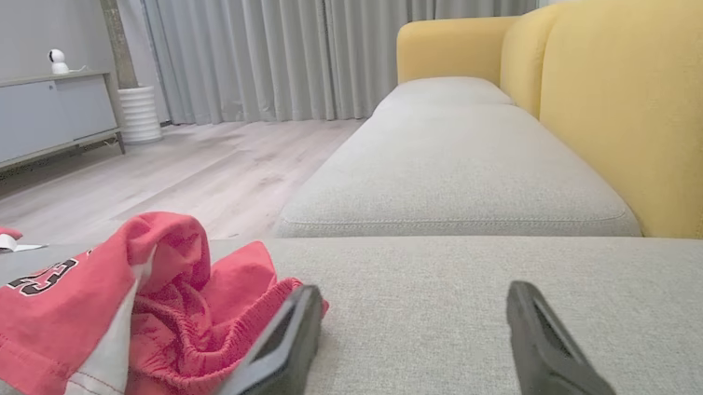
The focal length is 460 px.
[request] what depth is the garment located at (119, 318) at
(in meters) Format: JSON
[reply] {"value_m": 0.238}
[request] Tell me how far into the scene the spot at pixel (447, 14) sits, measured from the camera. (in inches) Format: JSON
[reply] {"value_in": 142.4}
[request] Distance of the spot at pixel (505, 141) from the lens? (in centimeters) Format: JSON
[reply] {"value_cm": 95.0}
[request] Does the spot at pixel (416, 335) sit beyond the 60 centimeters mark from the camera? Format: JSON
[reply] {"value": false}
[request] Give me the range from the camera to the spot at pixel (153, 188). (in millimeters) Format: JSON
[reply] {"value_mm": 2290}
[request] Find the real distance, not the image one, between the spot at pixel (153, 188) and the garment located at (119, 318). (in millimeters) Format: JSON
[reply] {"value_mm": 2205}
